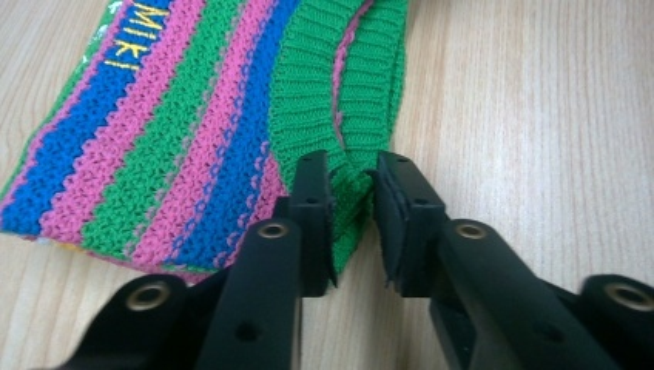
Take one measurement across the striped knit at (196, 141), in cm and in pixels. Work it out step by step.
True size: about 13.1 cm
Endpoints: (26, 141), (389, 141)
Apparent size = 389 - 26 = 363 px
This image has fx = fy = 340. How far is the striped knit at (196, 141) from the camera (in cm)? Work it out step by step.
Depth = focal length * true size / apparent size = 340 * 13.1 / 363 = 12.3 cm
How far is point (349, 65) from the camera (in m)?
0.13
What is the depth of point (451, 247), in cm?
6.7
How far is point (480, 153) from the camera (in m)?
0.12
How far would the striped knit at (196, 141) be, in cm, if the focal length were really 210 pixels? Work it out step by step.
Depth = focal length * true size / apparent size = 210 * 13.1 / 363 = 7.6 cm
